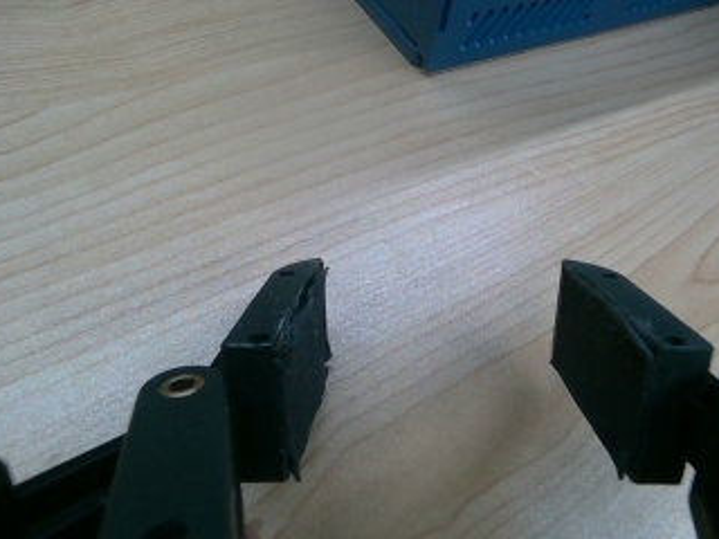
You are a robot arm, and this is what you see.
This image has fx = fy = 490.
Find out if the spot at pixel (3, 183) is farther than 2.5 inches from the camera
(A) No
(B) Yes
(B)
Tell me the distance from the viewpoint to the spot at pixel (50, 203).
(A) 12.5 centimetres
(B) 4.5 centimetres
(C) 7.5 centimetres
(A)
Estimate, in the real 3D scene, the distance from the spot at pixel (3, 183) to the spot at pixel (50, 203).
1.4 centimetres
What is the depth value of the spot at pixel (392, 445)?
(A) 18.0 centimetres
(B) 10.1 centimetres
(B)
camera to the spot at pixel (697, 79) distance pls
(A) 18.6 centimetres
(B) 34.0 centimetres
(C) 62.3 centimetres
(A)
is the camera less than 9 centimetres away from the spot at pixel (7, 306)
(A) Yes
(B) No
(B)
